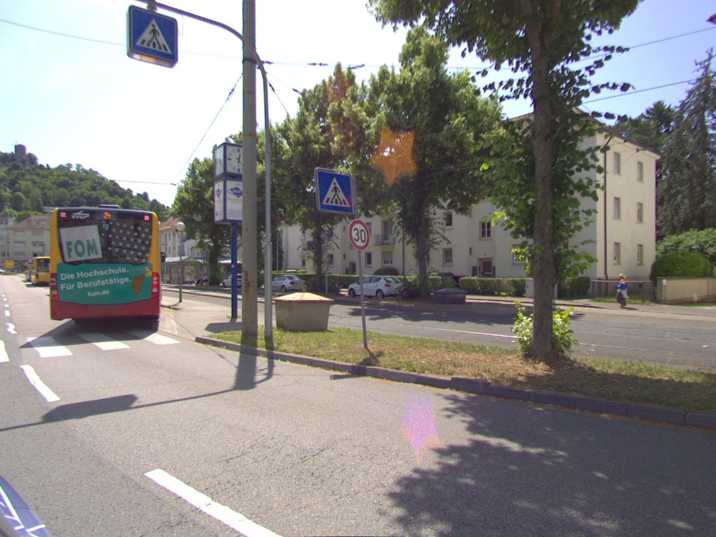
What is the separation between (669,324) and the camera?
14.6 metres

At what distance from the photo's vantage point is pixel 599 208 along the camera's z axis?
666cm

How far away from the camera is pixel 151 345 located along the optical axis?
9.62 m

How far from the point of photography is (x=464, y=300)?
72.5 feet

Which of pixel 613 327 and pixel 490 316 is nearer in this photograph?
pixel 613 327

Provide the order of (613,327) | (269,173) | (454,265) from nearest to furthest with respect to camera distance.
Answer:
(269,173) < (613,327) < (454,265)

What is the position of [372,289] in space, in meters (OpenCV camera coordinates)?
(0.88, 1.19, 26.37)

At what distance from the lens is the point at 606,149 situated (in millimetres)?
5595

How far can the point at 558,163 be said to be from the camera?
666 centimetres

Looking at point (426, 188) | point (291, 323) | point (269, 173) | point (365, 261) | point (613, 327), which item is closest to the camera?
point (269, 173)

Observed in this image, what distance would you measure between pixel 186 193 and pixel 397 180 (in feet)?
97.1

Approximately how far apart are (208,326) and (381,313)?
796 centimetres

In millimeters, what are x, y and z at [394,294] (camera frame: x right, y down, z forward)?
(2078, 1465, 25726)

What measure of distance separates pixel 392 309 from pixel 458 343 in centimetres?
1084

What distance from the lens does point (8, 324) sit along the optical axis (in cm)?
1406

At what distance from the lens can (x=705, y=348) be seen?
992 cm

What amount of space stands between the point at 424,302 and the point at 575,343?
15.7 m

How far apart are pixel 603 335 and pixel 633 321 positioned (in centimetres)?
440

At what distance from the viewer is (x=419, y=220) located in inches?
926

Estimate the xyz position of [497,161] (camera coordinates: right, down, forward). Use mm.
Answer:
(2089, -1548, 6679)

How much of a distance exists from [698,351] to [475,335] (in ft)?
15.8

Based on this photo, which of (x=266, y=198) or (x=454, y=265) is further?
(x=454, y=265)

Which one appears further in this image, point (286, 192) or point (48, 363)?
point (286, 192)
